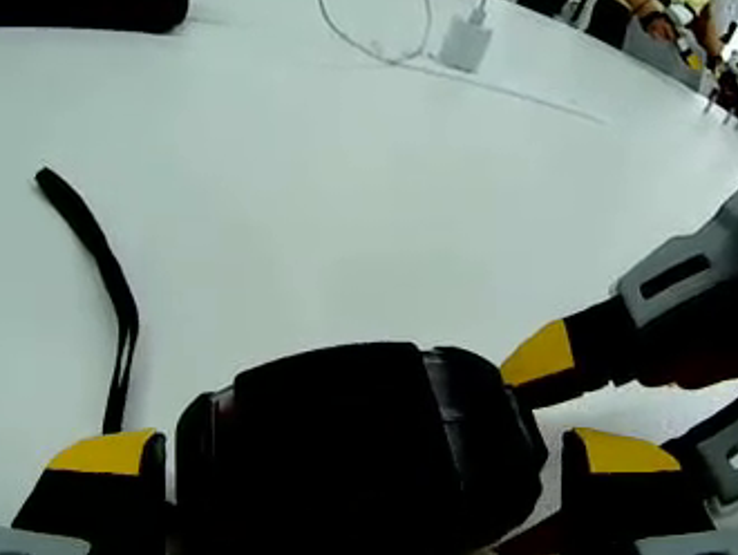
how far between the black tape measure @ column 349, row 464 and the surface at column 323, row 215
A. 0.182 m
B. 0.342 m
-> A.
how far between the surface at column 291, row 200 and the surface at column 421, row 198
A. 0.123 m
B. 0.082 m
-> B.
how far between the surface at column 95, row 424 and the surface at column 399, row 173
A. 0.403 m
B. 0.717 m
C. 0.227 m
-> C.
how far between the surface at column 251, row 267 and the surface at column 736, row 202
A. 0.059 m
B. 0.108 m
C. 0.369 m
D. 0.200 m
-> D.
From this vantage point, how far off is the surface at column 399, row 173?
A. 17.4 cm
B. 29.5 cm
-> B.
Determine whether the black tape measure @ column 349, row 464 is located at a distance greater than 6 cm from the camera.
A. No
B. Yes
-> B.
